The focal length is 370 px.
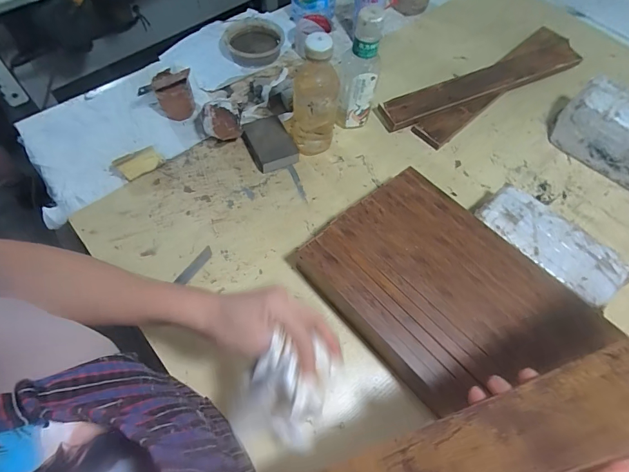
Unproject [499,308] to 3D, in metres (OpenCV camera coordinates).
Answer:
(0.242, 0.095, 0.501)

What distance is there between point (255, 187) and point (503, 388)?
1.511 feet

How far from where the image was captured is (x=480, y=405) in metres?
0.303

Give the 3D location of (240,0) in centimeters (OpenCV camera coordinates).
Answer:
(-32.0, -100.9, 157.0)

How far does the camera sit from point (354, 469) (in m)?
0.317

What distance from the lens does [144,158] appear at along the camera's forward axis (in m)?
0.606

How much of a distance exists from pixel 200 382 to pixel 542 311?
45.7 centimetres

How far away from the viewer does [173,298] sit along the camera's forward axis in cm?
34.9

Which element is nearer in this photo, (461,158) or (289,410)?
(289,410)

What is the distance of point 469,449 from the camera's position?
0.941ft

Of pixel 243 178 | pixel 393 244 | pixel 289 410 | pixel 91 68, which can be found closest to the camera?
pixel 289 410

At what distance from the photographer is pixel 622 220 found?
66.3 cm

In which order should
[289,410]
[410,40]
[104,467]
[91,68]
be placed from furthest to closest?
[91,68]
[410,40]
[289,410]
[104,467]

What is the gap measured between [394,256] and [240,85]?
48.3 centimetres

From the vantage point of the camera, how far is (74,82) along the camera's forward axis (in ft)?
4.784

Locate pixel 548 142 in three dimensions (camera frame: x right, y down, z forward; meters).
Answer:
(0.442, -0.178, 0.727)

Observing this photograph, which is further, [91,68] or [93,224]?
[91,68]

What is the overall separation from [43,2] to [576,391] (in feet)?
3.971

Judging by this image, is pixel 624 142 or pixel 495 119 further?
pixel 495 119

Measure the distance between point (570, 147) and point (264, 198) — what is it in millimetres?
570

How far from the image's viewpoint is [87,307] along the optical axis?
13.02 inches

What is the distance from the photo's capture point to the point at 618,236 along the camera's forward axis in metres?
0.646

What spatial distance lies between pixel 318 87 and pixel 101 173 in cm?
41.0
